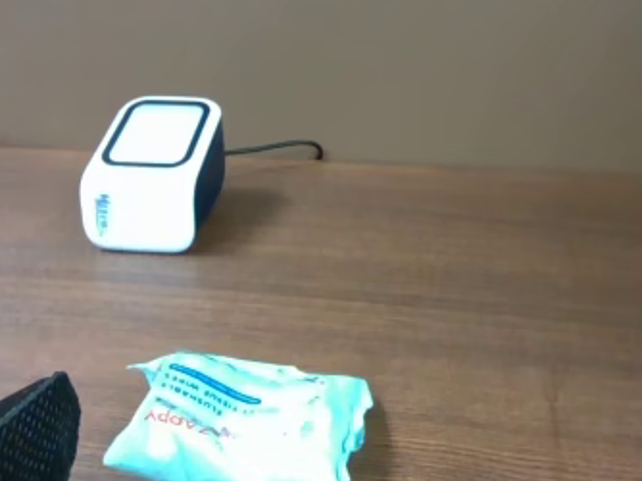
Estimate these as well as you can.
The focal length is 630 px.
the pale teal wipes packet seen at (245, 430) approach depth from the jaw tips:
14 cm
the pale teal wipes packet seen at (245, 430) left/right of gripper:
left
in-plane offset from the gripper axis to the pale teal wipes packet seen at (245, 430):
6 cm left, 15 cm down
